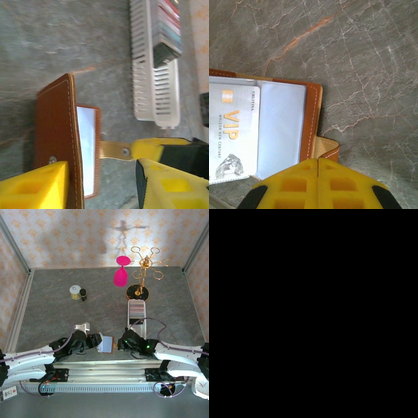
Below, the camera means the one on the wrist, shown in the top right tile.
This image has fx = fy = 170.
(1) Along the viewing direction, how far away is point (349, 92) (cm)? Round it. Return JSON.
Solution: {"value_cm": 12}
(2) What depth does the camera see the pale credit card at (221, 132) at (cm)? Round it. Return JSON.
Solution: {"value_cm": 13}
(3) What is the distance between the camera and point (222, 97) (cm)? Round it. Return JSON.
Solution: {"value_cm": 13}
